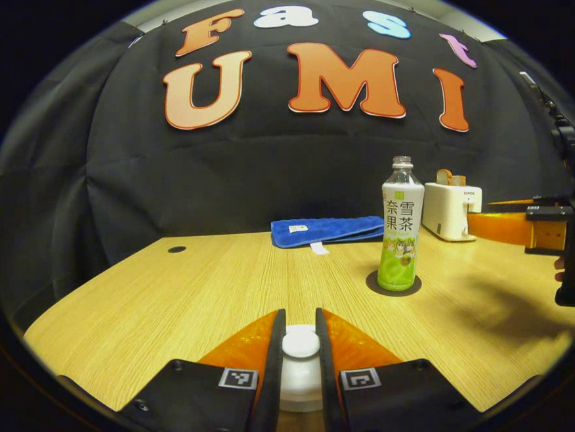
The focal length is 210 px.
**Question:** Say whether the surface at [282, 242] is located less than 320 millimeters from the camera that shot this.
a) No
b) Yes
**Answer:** a

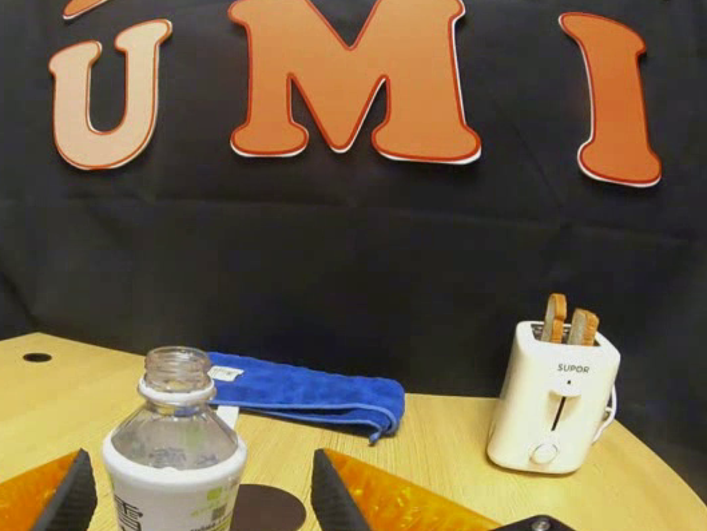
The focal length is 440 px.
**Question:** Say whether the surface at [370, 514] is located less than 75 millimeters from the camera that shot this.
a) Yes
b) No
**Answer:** b

